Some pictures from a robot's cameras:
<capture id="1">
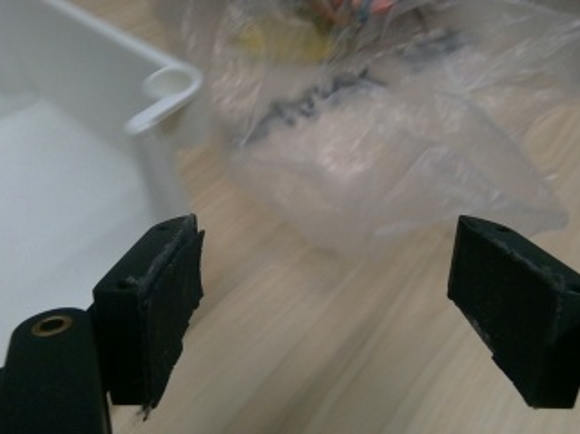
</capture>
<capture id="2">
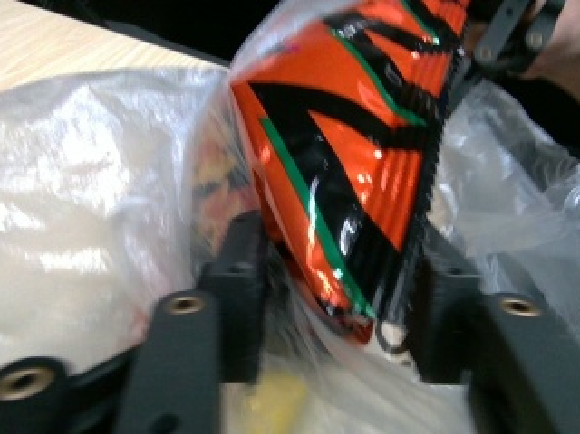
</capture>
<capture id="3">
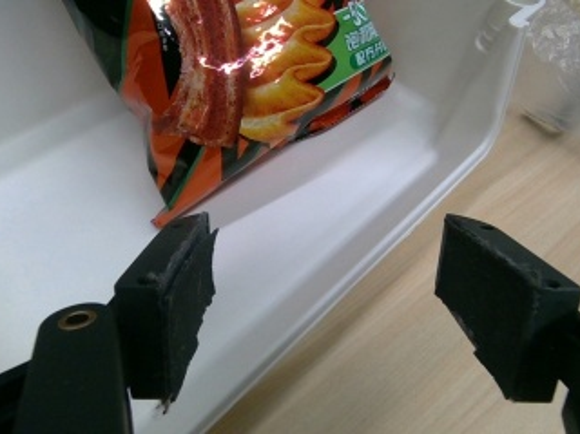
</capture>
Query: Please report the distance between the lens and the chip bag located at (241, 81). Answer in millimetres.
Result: ~178 mm.
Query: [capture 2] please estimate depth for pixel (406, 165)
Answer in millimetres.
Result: ~95 mm.
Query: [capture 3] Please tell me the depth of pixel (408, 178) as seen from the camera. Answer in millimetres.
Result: ~226 mm.
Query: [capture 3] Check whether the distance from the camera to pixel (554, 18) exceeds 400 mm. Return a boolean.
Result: False
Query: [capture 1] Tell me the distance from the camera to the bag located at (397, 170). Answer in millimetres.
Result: ~222 mm.
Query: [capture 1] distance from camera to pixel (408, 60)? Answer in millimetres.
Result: ~269 mm.
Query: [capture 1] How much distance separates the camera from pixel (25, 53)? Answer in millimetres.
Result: ~230 mm.
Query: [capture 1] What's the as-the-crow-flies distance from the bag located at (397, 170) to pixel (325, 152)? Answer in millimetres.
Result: ~42 mm.
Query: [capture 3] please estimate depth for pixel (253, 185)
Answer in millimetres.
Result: ~222 mm.
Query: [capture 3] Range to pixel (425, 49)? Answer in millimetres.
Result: ~229 mm.
